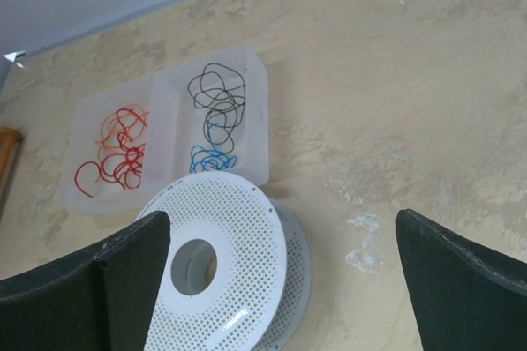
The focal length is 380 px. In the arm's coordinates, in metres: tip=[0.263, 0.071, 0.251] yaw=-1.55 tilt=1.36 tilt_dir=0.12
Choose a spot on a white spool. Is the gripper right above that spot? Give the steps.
White spool: pixel (225, 322)
Where the gripper would land: (391, 297)
Gap right in the image ≈ -0.134 m
Gap up in the image ≈ -0.022 m
Image right, in the arm's axes = (cos(yaw), sin(yaw)) = (cos(-1.55), sin(-1.55)) = (0.021, -1.000)
Image up, in the arm's axes = (-sin(yaw), cos(yaw)) = (1.000, 0.021)
Move = gap right × image right + gap up × image up = -0.134 × (0.021, -1.000) + (-0.022) × (1.000, 0.021) = (-0.025, 0.134) m
Target = tip + move = (0.263, 0.071) + (-0.025, 0.134) = (0.238, 0.205) m
Distance to move = √((-0.025)² + 0.134²) = 0.136 m
Lined up (within 0.02 m)? 0.136 ≥ 0.02, so no
